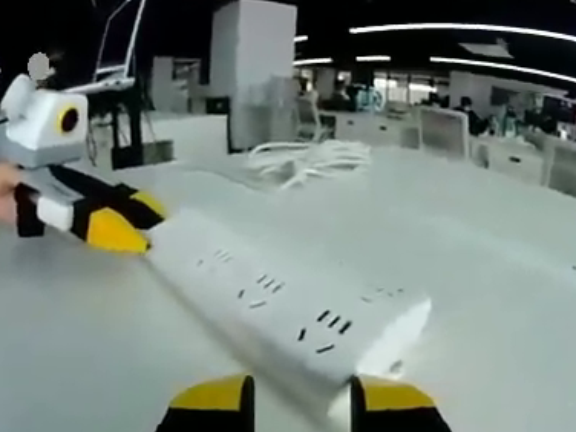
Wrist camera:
How far is the spot at pixel x=541, y=109 from where the picture was taken?
357.9 cm.
Give me the range from the camera to the spot at pixel x=152, y=354.
15.4 cm.
How far apart, point to point, are the strip seen at x=281, y=301 and the spot at pixel x=152, y=354?
7.8 cm.
Let me know the depth of the strip seen at x=281, y=301.
16.2 cm.
